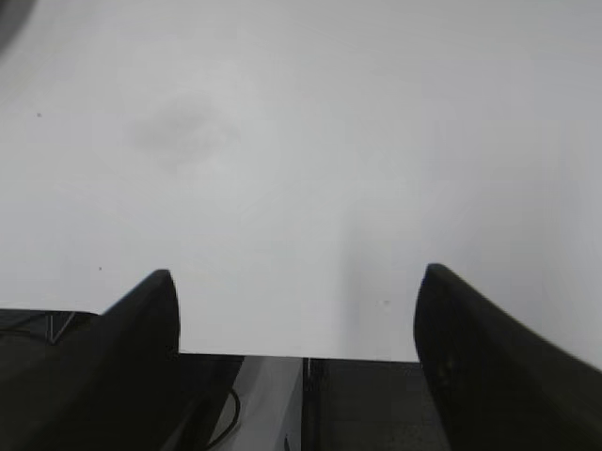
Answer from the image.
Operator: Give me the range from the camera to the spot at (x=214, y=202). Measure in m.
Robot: About 0.265 metres.
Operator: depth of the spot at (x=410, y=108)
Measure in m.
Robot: About 0.250 metres.
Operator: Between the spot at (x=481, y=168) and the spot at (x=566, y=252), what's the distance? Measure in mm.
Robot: About 63 millimetres.
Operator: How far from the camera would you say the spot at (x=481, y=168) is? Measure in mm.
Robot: About 248 millimetres.
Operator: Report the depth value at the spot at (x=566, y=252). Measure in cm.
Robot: About 24.6 centimetres.
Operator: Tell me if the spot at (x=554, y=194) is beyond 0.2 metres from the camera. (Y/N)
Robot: Y.
